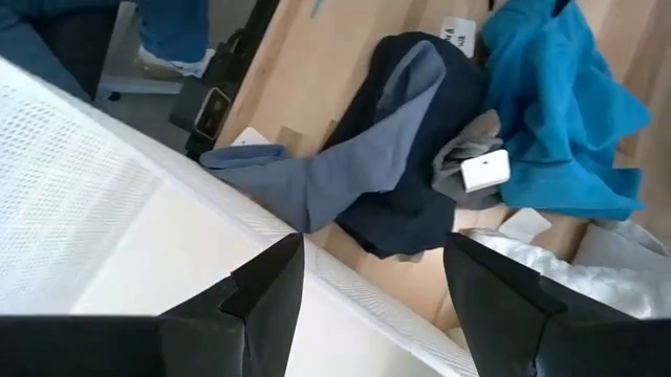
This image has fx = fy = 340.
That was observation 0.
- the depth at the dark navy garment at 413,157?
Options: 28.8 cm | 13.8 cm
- 28.8 cm
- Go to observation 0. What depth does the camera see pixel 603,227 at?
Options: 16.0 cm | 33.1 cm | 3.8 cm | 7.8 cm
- 33.1 cm
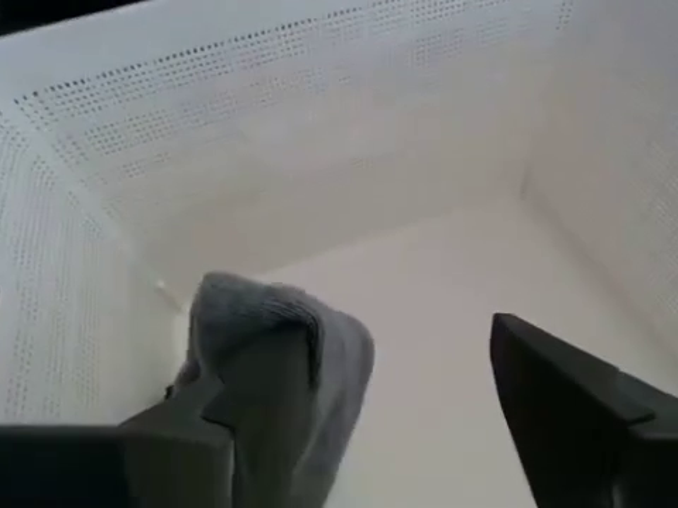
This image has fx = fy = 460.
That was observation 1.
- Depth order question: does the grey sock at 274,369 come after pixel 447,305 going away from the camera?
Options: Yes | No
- No
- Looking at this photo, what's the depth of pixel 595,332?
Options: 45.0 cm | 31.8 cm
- 31.8 cm
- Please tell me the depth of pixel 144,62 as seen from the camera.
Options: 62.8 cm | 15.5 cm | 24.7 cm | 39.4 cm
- 24.7 cm
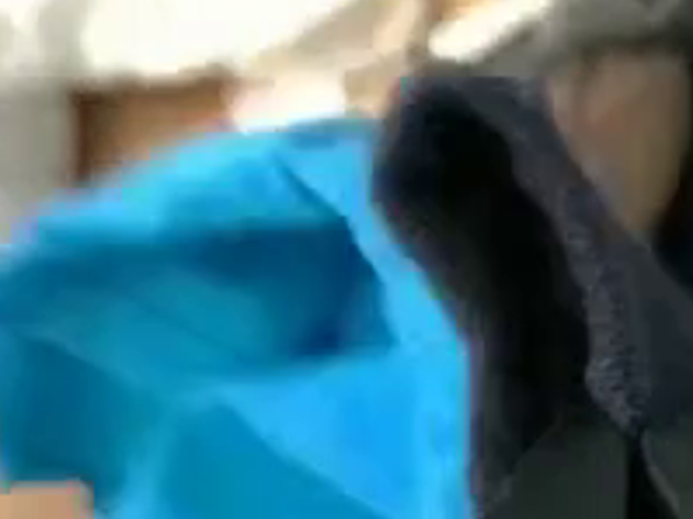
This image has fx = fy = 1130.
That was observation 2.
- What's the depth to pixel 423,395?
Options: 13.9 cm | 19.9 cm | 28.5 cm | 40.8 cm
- 19.9 cm
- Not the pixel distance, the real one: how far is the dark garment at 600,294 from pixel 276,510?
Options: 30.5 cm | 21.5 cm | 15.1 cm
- 15.1 cm
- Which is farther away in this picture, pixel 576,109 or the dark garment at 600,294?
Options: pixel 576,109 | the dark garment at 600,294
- pixel 576,109
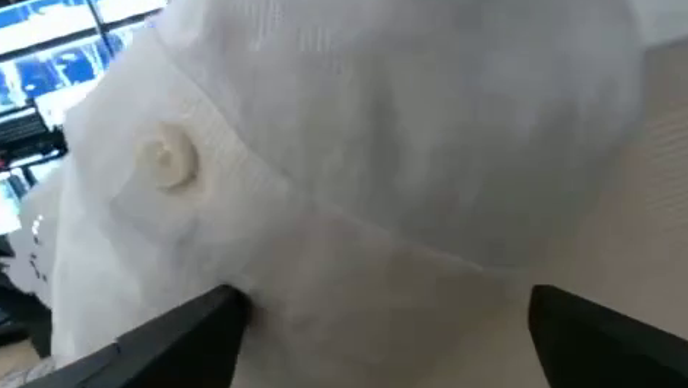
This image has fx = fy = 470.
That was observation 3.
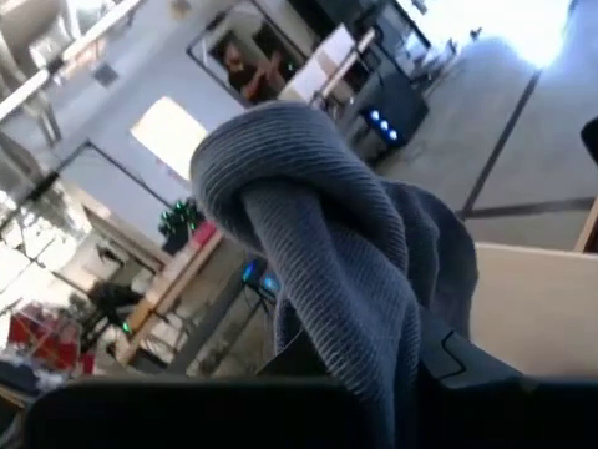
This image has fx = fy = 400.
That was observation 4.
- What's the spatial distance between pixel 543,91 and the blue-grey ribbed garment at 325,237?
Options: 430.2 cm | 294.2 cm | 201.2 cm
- 294.2 cm
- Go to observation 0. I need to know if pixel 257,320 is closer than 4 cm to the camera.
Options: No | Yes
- No
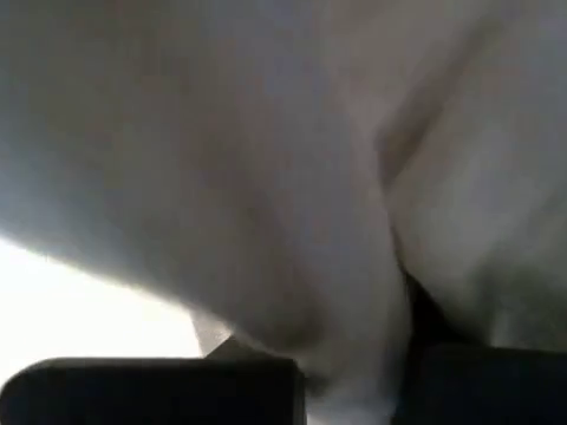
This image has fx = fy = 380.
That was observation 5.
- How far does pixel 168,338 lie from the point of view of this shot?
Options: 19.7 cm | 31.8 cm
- 19.7 cm
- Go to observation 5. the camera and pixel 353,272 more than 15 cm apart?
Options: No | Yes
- No
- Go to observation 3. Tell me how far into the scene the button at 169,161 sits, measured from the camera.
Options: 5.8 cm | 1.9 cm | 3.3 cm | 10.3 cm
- 10.3 cm
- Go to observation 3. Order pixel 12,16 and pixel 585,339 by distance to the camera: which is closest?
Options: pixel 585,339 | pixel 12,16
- pixel 585,339
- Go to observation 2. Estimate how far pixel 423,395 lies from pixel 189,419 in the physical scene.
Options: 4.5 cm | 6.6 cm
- 6.6 cm
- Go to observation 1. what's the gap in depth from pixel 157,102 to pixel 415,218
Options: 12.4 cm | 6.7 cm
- 12.4 cm
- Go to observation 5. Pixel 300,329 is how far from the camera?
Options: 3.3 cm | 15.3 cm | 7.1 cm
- 7.1 cm
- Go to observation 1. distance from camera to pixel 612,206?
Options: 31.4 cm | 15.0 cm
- 31.4 cm
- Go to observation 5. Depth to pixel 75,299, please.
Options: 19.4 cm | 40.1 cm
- 19.4 cm
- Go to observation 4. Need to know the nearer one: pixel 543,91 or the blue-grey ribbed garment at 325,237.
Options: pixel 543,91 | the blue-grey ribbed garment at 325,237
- the blue-grey ribbed garment at 325,237
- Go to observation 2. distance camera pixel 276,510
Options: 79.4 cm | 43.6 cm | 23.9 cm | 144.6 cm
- 23.9 cm
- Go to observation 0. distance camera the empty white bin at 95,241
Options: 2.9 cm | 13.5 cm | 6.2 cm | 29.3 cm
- 29.3 cm
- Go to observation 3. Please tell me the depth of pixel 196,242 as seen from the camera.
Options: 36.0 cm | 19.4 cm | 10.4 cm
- 10.4 cm
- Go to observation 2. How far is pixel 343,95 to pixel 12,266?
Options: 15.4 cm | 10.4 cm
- 10.4 cm
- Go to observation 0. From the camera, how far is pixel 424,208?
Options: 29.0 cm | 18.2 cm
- 29.0 cm
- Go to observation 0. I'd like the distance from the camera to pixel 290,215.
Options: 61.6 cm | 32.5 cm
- 32.5 cm
